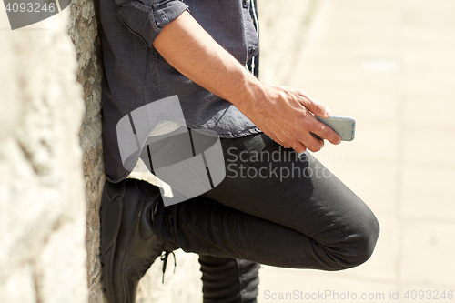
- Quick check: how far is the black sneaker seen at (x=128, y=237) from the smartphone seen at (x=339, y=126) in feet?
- About 1.4 feet apart.
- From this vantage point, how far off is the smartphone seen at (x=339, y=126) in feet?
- Approximately 4.0 feet.
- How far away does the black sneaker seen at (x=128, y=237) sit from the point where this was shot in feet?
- Roughly 4.3 feet.
